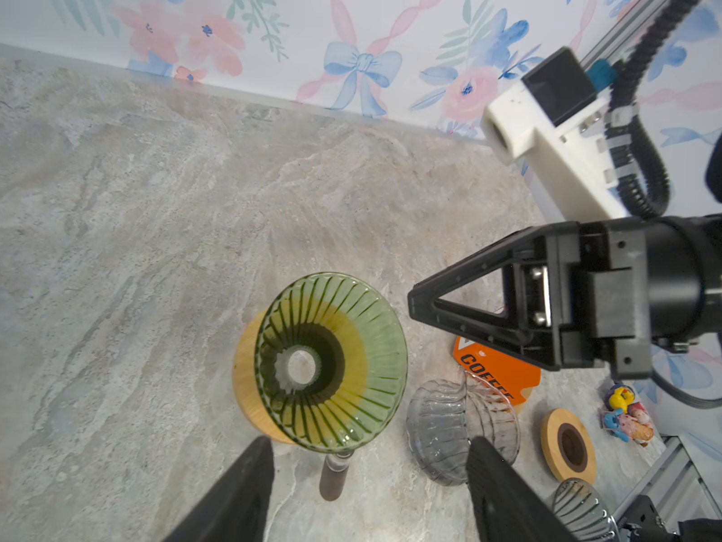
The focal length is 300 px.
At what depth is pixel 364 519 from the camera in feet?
1.002

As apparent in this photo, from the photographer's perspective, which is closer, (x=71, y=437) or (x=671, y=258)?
(x=671, y=258)

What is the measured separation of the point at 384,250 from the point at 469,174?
33.6 centimetres

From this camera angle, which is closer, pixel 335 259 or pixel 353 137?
pixel 335 259

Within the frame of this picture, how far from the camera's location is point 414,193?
56.1 cm

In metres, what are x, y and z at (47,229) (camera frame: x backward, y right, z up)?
(-0.306, -0.301, 0.038)

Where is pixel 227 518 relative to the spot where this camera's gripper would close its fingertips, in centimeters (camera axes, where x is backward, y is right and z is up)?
(2.8, -3.2, 0.3)

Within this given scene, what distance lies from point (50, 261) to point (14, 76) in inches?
8.75

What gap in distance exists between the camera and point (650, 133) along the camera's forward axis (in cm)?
59.5

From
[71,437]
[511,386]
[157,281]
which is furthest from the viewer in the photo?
[511,386]

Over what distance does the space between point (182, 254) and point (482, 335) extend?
324 millimetres

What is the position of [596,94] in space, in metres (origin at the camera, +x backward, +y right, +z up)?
(-0.146, 0.116, 0.081)

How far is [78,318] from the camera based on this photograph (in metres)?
0.285

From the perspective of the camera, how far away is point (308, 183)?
46.5 centimetres

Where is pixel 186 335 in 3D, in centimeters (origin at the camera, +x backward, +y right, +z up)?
(-31.3, -17.5, -6.1)

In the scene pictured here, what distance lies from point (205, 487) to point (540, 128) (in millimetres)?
354

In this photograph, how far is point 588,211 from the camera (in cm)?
15.3

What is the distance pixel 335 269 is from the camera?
421mm

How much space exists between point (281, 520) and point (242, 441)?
75mm

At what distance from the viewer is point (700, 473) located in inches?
22.28

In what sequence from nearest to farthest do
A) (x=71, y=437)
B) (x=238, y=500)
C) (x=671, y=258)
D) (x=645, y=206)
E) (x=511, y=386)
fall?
1. (x=238, y=500)
2. (x=671, y=258)
3. (x=645, y=206)
4. (x=71, y=437)
5. (x=511, y=386)

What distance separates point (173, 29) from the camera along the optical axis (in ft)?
1.369

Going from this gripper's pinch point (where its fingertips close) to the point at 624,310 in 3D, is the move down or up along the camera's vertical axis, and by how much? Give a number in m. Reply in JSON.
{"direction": "up", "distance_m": 0.037}

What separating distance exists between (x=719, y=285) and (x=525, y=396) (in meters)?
0.320

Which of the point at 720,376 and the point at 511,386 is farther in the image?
the point at 720,376

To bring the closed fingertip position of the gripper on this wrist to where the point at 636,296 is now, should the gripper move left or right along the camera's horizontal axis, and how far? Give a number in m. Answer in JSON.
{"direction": "right", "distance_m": 0.111}

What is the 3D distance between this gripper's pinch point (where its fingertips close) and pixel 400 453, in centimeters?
29.7
